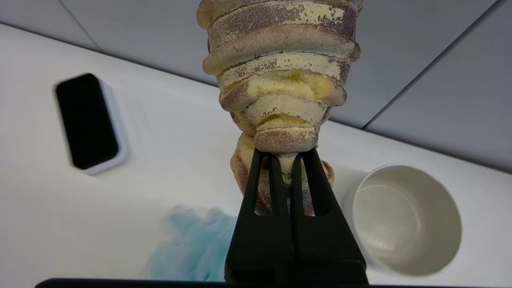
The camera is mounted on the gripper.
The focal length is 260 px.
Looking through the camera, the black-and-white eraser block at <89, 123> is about 0.335 m away.
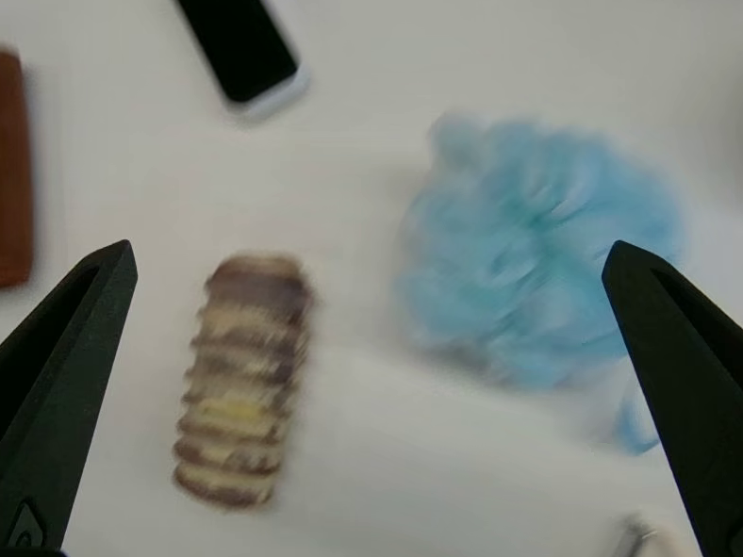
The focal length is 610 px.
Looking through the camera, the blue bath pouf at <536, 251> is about 0.293 m away.
